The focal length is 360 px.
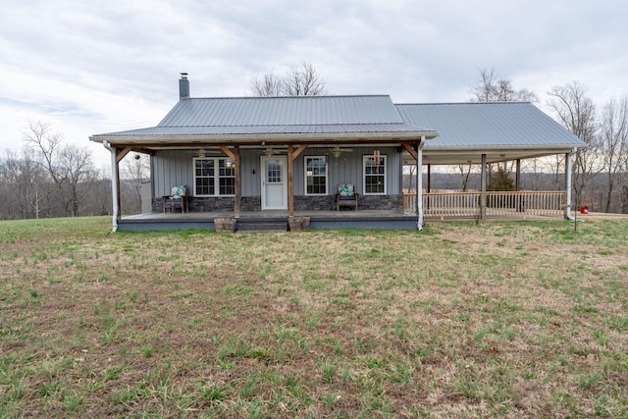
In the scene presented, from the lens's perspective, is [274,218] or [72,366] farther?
[274,218]

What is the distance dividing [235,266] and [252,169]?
6.53 metres

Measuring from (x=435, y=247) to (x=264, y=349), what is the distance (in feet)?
17.0

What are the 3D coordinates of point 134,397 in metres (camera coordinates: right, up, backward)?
(-1.10, -1.16, -2.21)

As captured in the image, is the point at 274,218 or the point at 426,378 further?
the point at 274,218

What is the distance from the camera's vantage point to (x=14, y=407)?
6.84 ft

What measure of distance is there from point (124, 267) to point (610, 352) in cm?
593

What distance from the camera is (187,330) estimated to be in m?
3.21

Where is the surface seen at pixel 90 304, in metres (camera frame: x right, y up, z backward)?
(-2.39, -1.02, -3.85)

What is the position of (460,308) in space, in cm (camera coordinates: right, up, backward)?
(152, -103, -373)

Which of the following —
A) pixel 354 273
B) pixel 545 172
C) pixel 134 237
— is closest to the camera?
pixel 354 273

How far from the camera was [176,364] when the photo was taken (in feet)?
8.53

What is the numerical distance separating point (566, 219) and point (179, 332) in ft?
43.7

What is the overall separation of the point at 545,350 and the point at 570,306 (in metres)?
1.32

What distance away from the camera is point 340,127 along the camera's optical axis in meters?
10.8

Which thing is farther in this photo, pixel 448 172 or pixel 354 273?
pixel 448 172

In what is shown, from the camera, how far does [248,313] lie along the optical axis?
3.63m

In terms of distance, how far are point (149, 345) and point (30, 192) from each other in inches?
1545

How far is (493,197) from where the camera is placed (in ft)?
50.4

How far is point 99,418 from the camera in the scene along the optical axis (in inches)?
79.2

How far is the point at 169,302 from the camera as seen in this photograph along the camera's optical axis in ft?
12.9

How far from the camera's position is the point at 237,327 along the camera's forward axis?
329 centimetres

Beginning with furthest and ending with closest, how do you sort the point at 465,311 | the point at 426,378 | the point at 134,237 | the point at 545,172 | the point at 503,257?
the point at 545,172
the point at 134,237
the point at 503,257
the point at 465,311
the point at 426,378
